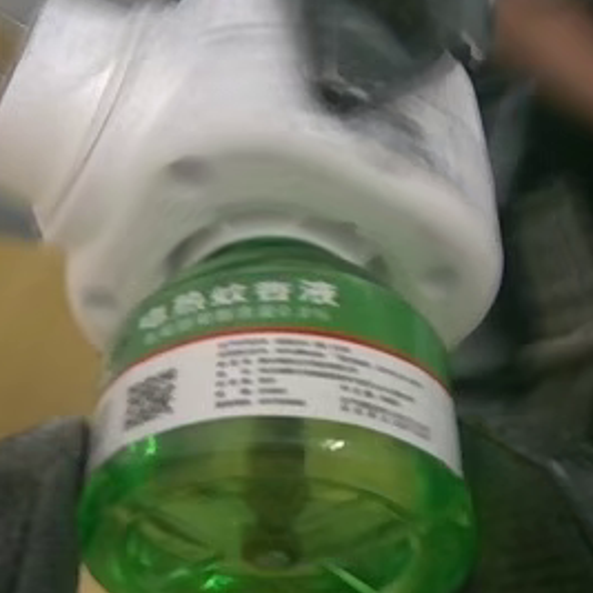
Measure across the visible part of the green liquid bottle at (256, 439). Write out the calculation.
Physical size ≈ 3.6 cm
Endpoints: (94, 439), (456, 439)
Size in pixels = 456 - 94 = 362 px
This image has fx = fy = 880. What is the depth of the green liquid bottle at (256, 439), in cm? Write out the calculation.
Depth = focal length × physical size / size in pixels = 880 × 3.6 / 362 = 8.8 cm
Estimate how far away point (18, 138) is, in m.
0.108
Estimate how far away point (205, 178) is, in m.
0.109
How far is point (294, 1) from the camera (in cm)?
10.2
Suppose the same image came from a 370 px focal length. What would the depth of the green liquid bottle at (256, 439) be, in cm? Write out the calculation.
Depth = focal length × physical size / size in pixels = 370 × 3.6 / 362 = 3.7 cm
